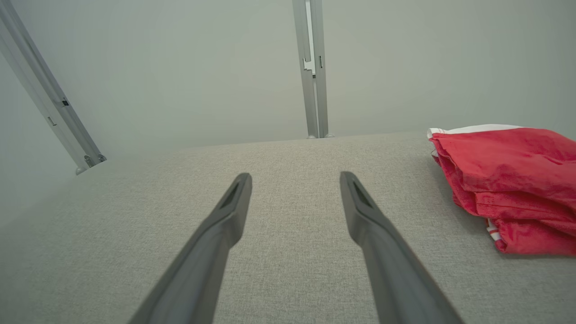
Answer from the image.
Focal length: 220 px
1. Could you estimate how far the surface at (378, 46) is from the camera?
The surface at (378, 46) sits about 631 millimetres away.
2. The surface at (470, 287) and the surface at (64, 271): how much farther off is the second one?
I'd say 83 millimetres.
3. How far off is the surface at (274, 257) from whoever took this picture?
I'd say 248 millimetres.
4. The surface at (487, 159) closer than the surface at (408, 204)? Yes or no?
yes
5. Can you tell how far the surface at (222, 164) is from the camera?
Roughly 448 millimetres from the viewpoint.
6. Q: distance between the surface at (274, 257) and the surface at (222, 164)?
Best guess: 253 millimetres.
